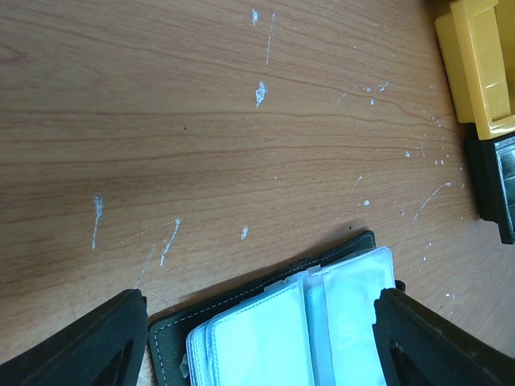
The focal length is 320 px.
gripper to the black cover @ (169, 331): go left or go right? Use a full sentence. Relative to the end effector, the black cover @ (169, 331) falls on the left.
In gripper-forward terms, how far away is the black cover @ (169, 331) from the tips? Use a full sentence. In the gripper's forward direction, the gap from the tips to the black cover @ (169, 331) measures 21 millimeters.
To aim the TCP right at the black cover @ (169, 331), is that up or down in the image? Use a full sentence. In image space, the end effector points at the black cover @ (169, 331) after moving down.
